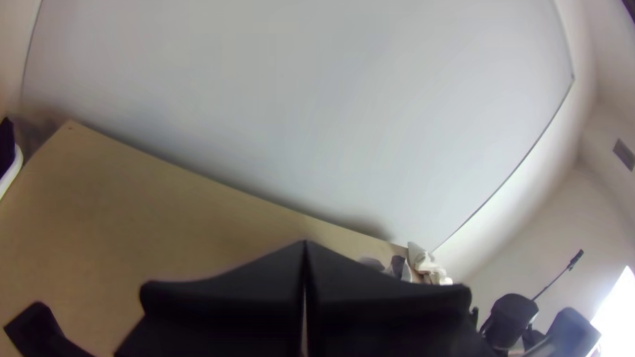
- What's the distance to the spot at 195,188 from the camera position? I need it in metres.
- 0.443 metres
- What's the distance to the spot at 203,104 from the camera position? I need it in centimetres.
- 49.1 centimetres
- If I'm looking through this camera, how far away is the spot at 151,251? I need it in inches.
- 11.4 inches
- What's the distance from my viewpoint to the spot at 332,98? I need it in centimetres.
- 55.4 centimetres
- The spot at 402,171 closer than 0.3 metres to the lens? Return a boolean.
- false
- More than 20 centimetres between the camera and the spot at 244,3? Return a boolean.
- true
